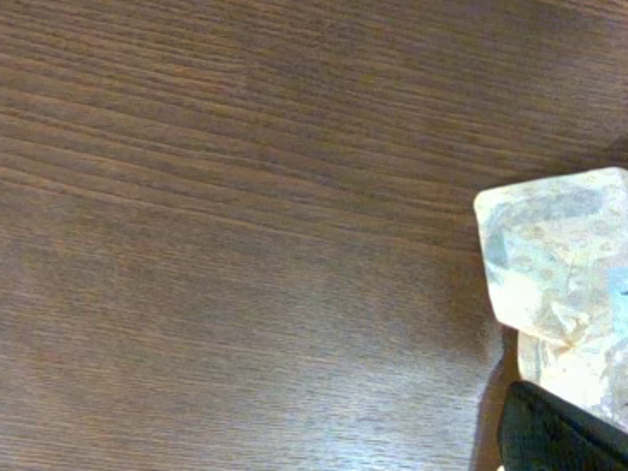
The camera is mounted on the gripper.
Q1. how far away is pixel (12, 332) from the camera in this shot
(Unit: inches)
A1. The depth is 8.6 inches.

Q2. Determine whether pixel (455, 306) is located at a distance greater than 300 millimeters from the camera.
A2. no

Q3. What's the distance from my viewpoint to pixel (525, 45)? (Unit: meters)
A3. Close to 0.228 meters.

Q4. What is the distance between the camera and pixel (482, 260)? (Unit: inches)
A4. 9.8 inches from the camera.

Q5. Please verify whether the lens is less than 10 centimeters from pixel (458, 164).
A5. no

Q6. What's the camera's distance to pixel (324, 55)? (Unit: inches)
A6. Pixel (324, 55) sits about 8.4 inches away.

